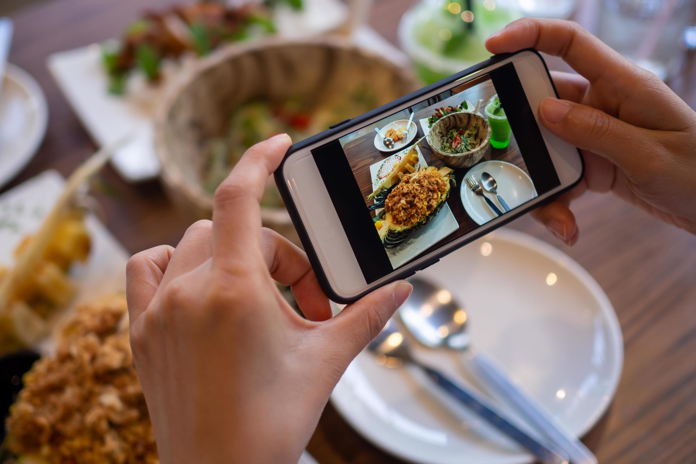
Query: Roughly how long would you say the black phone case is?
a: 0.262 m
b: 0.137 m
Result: b
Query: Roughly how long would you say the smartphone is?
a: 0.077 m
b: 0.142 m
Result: b
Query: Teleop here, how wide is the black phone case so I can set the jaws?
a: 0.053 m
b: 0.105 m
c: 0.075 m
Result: c
